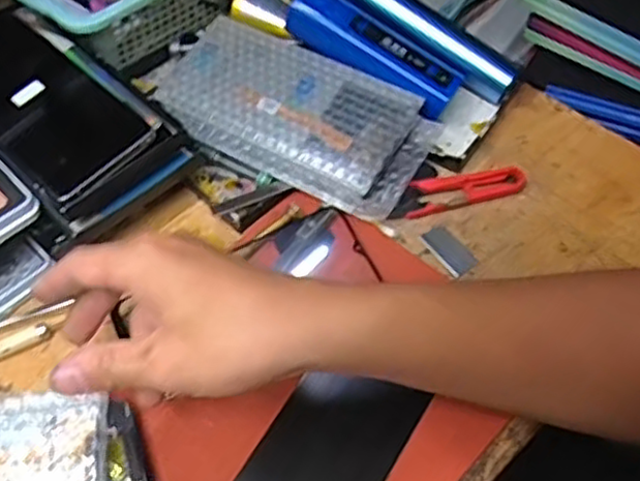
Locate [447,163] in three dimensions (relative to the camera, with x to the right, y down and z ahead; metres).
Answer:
(0.086, -0.052, 0.492)

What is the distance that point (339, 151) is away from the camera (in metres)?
0.470

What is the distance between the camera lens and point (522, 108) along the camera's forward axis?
1.708ft

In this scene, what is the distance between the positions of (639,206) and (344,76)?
213 millimetres

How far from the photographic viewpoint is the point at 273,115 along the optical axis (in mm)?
488

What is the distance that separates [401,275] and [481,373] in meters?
0.120

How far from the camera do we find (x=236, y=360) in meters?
0.316

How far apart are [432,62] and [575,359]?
0.244 metres

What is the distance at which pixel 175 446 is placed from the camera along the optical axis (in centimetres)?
38.9

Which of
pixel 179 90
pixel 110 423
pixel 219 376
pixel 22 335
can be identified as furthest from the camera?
pixel 179 90

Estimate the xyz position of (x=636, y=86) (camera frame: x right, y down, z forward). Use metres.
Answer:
(0.223, -0.108, 0.517)

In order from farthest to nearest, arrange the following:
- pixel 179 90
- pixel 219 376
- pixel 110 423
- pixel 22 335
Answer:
pixel 179 90 > pixel 22 335 > pixel 110 423 > pixel 219 376

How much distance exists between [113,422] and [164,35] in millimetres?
305

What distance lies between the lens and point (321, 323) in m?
0.318

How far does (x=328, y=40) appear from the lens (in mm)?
507

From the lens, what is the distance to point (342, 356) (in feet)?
1.054

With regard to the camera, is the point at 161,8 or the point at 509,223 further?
the point at 161,8

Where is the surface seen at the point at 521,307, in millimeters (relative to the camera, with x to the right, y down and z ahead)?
(94, 32, 335)

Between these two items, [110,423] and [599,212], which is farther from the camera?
[599,212]

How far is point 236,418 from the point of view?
405mm

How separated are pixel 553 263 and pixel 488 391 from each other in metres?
0.142

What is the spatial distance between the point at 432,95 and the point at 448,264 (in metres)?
0.120
